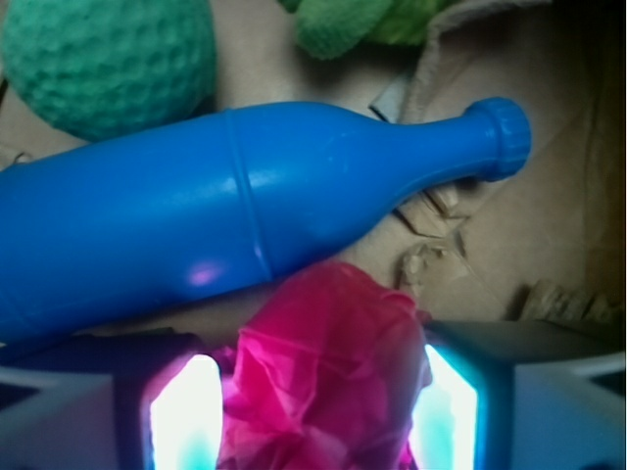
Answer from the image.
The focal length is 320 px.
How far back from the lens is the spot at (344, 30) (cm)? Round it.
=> 6 cm
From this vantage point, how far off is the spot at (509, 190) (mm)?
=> 75 mm
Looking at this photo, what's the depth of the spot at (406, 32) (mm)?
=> 64 mm
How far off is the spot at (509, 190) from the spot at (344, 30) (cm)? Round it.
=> 5 cm
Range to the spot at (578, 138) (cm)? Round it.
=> 7 cm
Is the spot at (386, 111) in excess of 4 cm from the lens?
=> Yes
